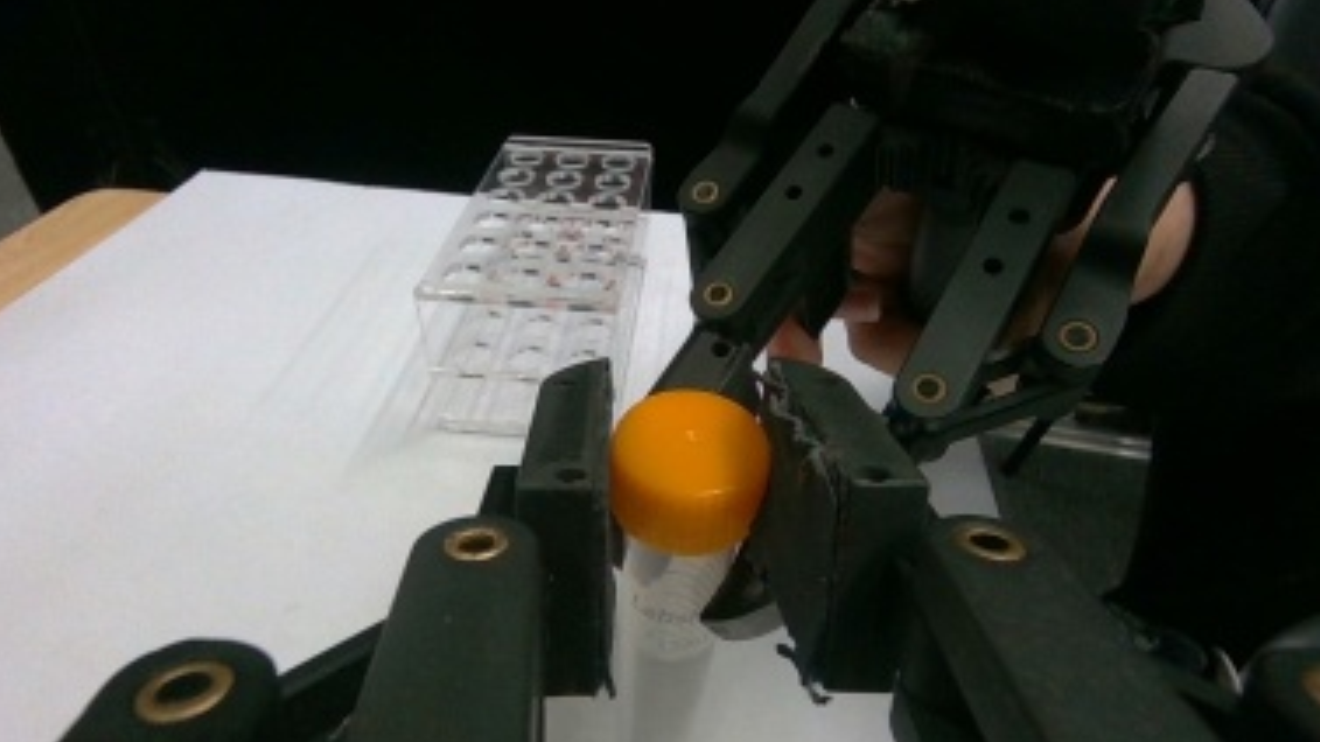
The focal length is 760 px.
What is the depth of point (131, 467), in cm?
31.4
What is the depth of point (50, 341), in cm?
38.1
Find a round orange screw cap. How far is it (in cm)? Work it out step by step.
Position in the image: (691, 449)
Edges: (689, 393), (689, 554)
Size in the image = 554 - 393 = 161 px
Physical size ≈ 2.2 cm
Distance from the camera = focal length * physical size / size in the image = 760 * 2.2 / 161 = 10.4 cm
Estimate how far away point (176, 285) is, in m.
0.423
